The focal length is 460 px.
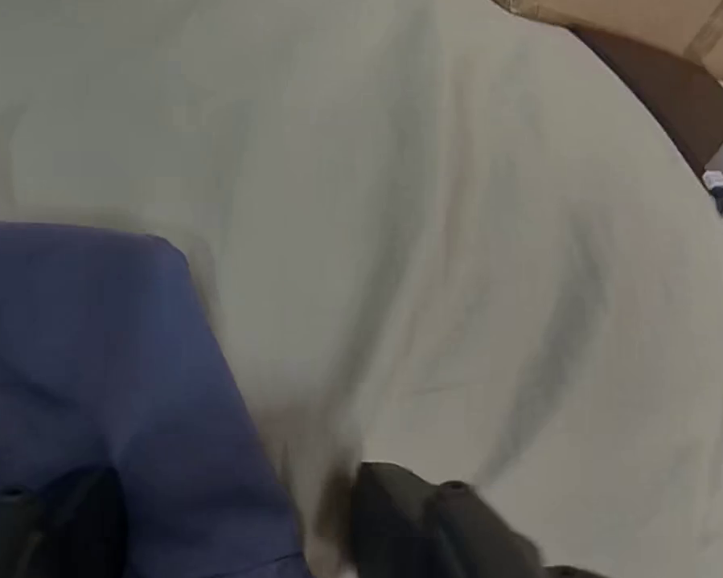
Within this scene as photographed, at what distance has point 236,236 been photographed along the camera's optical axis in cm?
12.6

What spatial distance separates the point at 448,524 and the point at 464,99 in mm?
169

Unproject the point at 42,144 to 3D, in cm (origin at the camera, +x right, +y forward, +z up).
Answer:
(-10.5, 12.2, 5.0)

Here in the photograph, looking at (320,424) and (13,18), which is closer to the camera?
(320,424)

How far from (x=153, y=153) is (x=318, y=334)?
0.260 feet

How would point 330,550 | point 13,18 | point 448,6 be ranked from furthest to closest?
1. point 448,6
2. point 13,18
3. point 330,550

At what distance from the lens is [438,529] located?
79 millimetres

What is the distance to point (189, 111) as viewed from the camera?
0.145 meters

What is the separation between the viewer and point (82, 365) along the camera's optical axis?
92 millimetres

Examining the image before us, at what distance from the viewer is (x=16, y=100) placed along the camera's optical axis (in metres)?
0.128

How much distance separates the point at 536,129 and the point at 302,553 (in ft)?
0.623

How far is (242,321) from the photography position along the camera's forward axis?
0.115m

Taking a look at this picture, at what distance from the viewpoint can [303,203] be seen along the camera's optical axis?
0.138 metres

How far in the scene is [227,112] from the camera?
0.488 ft

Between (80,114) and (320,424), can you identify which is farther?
(80,114)

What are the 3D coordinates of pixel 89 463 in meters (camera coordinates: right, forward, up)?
(-0.061, 0.088, -0.042)

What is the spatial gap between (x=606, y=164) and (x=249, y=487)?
0.208 metres

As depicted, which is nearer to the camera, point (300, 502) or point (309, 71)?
point (300, 502)

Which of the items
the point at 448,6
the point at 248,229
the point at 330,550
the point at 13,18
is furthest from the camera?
the point at 448,6

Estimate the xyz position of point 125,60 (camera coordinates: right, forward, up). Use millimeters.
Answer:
(-90, 151, 93)

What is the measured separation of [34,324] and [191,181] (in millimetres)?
65

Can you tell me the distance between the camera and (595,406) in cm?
13.6

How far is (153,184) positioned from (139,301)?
45 mm
